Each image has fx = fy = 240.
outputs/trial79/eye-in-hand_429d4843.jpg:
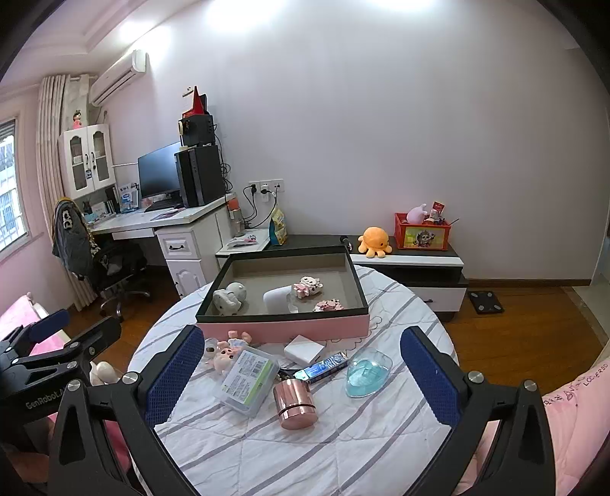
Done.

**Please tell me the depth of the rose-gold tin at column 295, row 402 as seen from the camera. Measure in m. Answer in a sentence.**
The rose-gold tin at column 295, row 402 is at a depth of 0.233 m.

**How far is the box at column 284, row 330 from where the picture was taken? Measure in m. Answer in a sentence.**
In camera coordinates, the box at column 284, row 330 has a depth of 0.356 m.

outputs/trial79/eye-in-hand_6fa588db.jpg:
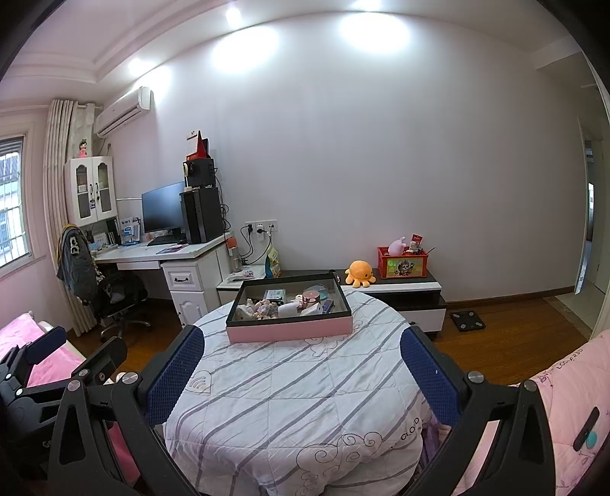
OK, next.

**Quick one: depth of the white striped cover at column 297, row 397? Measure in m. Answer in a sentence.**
The white striped cover at column 297, row 397 sits 0.345 m from the camera.

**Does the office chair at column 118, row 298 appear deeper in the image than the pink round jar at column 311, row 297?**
yes

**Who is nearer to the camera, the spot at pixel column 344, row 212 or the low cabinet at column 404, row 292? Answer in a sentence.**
For the spot at pixel column 344, row 212 versus the low cabinet at column 404, row 292, closer to the camera is the low cabinet at column 404, row 292.

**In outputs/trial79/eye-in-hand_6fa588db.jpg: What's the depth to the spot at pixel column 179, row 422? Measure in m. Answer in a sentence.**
The spot at pixel column 179, row 422 lies at roughly 0.292 m from the camera.

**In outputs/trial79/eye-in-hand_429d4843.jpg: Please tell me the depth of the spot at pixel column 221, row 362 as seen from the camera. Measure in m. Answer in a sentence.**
The spot at pixel column 221, row 362 has a depth from the camera of 0.300 m.

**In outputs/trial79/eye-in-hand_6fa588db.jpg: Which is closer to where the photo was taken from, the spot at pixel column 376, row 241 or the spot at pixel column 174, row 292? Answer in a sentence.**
Between the spot at pixel column 376, row 241 and the spot at pixel column 174, row 292, the one that comes first in depth is the spot at pixel column 174, row 292.

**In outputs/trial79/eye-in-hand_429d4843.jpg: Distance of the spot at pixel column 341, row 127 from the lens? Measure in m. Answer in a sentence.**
The depth of the spot at pixel column 341, row 127 is 1.257 m.

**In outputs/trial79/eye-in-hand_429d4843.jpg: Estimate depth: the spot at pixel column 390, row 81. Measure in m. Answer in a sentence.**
From where the picture was taken, the spot at pixel column 390, row 81 is about 1.039 m away.

